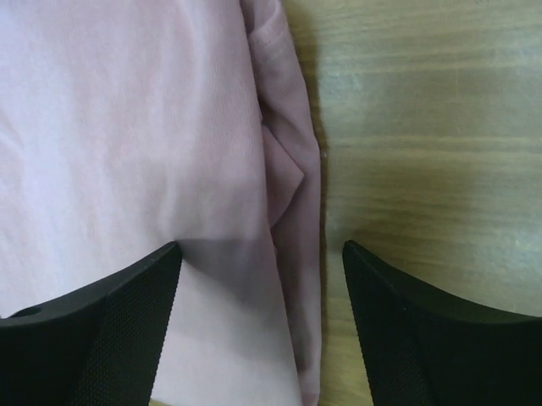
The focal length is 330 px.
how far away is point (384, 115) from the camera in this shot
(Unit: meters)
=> Approximately 0.13 meters.
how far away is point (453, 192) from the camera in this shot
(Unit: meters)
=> Approximately 0.13 meters.
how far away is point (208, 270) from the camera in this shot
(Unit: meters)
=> Approximately 0.15 meters.
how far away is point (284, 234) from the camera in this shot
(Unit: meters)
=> Approximately 0.15 meters.
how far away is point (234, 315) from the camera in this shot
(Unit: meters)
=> Approximately 0.15 meters.
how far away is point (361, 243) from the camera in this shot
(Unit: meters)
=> Approximately 0.15 meters.
